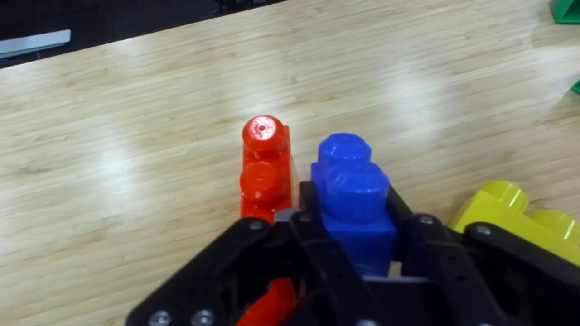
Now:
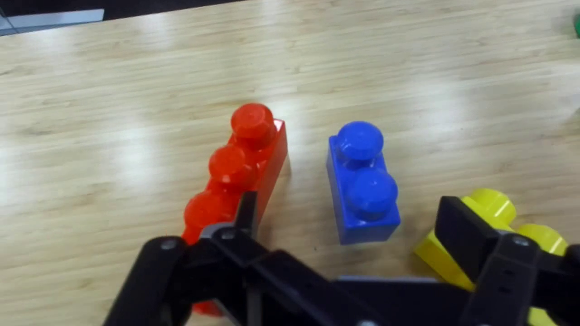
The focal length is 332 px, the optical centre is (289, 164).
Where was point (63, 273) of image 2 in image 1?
[86, 314]
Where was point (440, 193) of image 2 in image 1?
[452, 188]
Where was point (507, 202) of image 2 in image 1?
[519, 190]
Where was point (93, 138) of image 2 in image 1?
[96, 171]
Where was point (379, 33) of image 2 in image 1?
[369, 35]
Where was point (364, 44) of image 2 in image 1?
[356, 48]
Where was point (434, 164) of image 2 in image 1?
[441, 160]
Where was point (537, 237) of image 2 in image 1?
[550, 223]
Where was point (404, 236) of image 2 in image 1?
hidden
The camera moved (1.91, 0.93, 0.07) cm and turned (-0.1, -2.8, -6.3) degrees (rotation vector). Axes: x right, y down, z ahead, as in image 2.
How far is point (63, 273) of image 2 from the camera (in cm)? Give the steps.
Match in image 1: (86, 314)
Lens distortion: small
Without the rotation = (86, 314) rotated by (0.1, 2.8, 6.3) degrees = (93, 287)
Shift in x = 93 − 63 = 30 px
Pixels from centre = 93 − 289 = -196 px
Depth = (focal length × move right − pixels from centre × move ahead) ÷ shift = (332 × 1.91 − (-196) × 0.07) ÷ 30 = (634.12 − (-13.72)) ÷ 30 = 647.84 ÷ 30 = 21.6 cm
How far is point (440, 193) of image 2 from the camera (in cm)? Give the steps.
Match in image 1: (452, 188)
Lens distortion: small
Without the rotation = (452, 188) rotated by (0.1, 2.8, 6.3) degrees = (469, 207)
Shift in x = 469 − 440 = 29 px
Pixels from centre = 469 − 289 = 180 px
Depth = (focal length × move right − pixels from centre × move ahead) ÷ shift = (332 × 1.91 − 180 × 0.07) ÷ 29 = (634.12 − 12.6) ÷ 29 = 621.52 ÷ 29 = 21.4 cm
